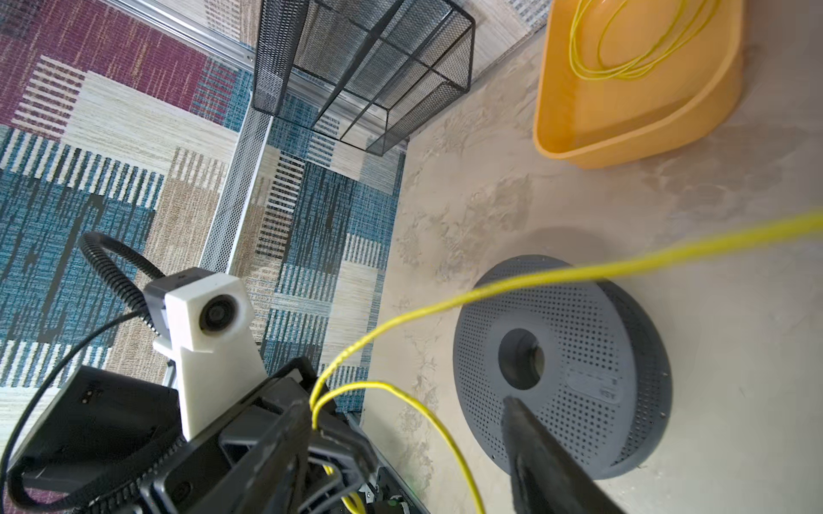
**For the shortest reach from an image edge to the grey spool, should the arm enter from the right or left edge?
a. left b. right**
b

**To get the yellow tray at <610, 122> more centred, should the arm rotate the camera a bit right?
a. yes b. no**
a

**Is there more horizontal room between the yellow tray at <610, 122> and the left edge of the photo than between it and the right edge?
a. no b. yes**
b

